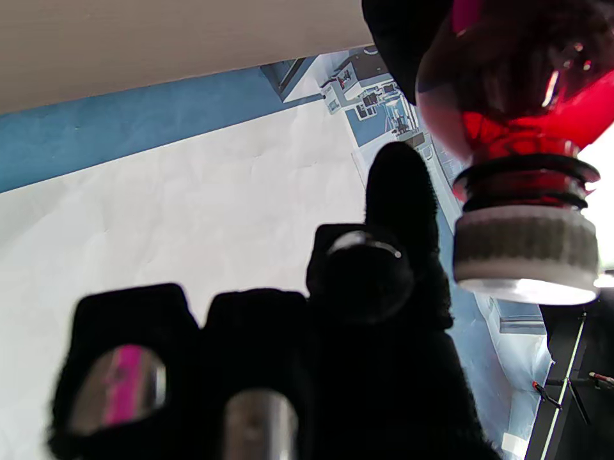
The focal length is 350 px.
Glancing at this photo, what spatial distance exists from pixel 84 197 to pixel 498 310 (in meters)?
1.212

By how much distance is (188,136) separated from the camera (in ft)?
1.920

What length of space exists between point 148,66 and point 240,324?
1.567ft

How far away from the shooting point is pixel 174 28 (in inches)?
15.61

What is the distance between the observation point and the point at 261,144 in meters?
0.666

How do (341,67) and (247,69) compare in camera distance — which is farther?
(341,67)

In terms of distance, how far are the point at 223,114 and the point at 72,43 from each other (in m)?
0.299

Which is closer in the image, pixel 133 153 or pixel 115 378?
pixel 115 378

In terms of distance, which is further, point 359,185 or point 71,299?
point 359,185

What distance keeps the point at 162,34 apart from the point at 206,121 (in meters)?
0.213

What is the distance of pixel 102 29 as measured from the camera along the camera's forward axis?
1.118ft

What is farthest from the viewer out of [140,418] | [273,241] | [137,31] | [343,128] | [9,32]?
[343,128]

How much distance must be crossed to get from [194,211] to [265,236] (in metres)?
0.137

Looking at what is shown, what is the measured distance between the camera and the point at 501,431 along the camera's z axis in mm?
1044

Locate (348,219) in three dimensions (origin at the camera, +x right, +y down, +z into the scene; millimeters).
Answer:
(94, -24, 777)

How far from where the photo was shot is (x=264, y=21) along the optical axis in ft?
1.580

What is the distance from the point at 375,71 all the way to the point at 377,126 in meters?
0.150

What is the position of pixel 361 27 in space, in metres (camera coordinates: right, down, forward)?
(0.109, -0.406, 0.693)

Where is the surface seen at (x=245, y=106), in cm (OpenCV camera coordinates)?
(-11.5, -23.1, 65.1)

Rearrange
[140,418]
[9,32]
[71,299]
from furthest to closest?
1. [71,299]
2. [9,32]
3. [140,418]

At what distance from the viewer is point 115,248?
1.639 feet

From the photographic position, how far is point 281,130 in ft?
2.276

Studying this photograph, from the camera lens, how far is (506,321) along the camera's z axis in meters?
1.184
